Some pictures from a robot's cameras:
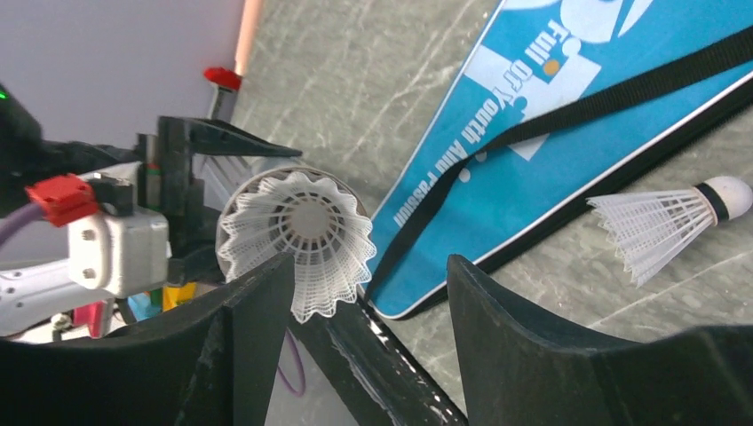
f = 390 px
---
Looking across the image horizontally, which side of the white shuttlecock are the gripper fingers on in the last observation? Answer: Left
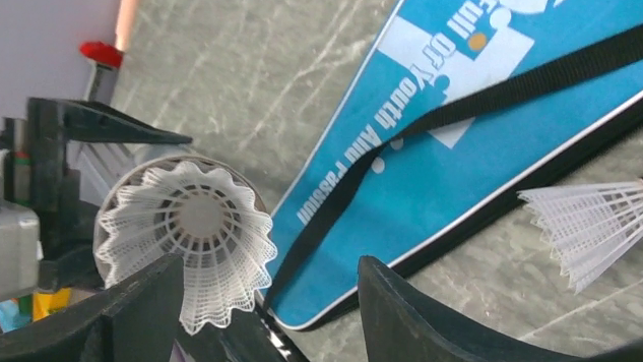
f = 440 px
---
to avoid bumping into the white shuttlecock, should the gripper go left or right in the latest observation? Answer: Left
